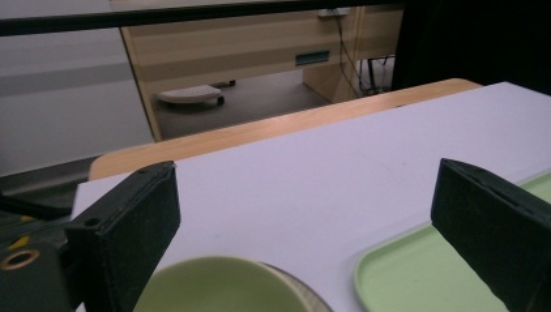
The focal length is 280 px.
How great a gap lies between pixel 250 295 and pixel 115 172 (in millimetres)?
299

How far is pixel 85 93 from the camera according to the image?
113.1 centimetres

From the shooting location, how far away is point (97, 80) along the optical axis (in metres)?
1.125

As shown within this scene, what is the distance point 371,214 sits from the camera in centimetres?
29.4

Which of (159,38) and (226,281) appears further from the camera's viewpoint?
(159,38)

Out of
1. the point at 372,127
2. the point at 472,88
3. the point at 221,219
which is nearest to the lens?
the point at 221,219

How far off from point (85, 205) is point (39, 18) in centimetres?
75.5

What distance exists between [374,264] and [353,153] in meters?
0.174

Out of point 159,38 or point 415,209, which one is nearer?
point 415,209

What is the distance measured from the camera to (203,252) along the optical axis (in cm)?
25.7

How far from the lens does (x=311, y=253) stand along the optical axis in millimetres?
256

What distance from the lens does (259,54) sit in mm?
1343

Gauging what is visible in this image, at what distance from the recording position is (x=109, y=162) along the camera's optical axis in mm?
407

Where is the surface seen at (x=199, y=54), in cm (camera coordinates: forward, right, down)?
(123.6, -33.6, -44.8)

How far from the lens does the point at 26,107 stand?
1.074 meters

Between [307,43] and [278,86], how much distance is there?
0.658m

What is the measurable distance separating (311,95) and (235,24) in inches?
32.30

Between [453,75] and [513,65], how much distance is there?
0.251 metres

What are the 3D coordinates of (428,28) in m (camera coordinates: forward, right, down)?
(1.196, 0.654, -0.546)

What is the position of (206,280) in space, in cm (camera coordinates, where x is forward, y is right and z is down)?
(17.6, -4.3, 7.8)

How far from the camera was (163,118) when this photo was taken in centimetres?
164.9

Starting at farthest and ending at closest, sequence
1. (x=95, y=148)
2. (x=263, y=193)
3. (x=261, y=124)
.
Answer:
(x=95, y=148)
(x=261, y=124)
(x=263, y=193)

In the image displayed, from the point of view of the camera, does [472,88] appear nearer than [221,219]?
No
